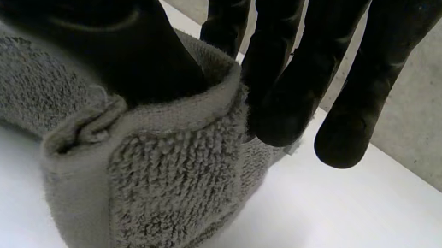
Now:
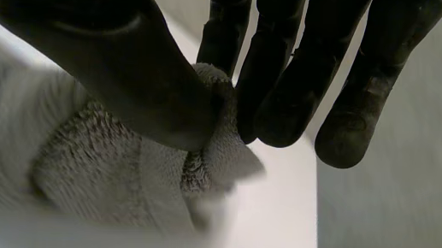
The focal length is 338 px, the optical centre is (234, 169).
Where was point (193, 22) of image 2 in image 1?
[388, 140]
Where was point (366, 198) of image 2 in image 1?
out of view
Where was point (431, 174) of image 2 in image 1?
out of view
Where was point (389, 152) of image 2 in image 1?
out of view
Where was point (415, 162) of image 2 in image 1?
out of view
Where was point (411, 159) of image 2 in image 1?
out of view
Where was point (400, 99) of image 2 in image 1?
out of view
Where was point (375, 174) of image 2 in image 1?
out of view
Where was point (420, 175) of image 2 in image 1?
out of view
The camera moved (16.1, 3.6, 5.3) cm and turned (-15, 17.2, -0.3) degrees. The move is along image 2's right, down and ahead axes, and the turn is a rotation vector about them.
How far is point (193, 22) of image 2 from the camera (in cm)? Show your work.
In image 1: (388, 140)
Lens distortion: small
Without the rotation = (388, 140) rotated by (15, -17.2, 0.3) degrees = (282, 53)
Shift in x = 282 - 193 = 89 px
Pixels from centre = 282 - 234 = 48 px
Depth = (focal length * move right - pixels from centre * move ahead) / shift = (338 * 16.1 - 48 * 5.3) / 89 = (5441.8 - 254.4) / 89 = 5187.4 / 89 = 58.3 cm
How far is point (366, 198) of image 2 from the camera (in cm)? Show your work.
In image 1: out of view, so can't triangulate
Estimated depth ~ 67.7 cm
